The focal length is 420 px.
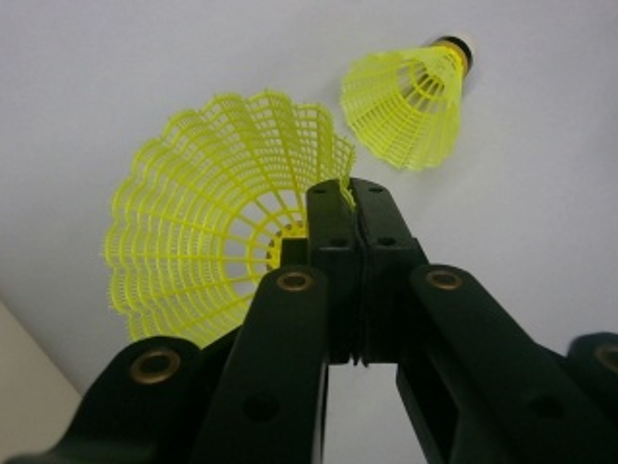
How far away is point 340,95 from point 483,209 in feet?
0.343

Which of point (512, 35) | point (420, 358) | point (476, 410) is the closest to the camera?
point (476, 410)

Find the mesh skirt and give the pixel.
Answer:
(197, 232)

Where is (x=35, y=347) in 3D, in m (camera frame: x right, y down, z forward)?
(-0.128, 0.054, 0.197)

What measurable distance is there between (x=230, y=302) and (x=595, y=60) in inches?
10.67

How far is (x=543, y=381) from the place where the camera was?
5.5cm

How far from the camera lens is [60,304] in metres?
0.205

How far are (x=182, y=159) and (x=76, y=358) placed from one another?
0.116 m

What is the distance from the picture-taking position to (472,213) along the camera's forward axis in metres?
0.236

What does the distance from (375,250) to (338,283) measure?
0.034ft

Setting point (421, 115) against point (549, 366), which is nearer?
point (549, 366)

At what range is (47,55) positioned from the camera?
225mm

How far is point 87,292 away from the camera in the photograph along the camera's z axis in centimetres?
20.7

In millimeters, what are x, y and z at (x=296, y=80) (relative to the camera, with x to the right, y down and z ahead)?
(-7, -86, 238)

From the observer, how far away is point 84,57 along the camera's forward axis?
0.746ft

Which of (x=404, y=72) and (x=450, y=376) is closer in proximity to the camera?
(x=450, y=376)

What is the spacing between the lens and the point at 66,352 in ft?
0.662

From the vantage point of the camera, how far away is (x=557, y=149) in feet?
0.815
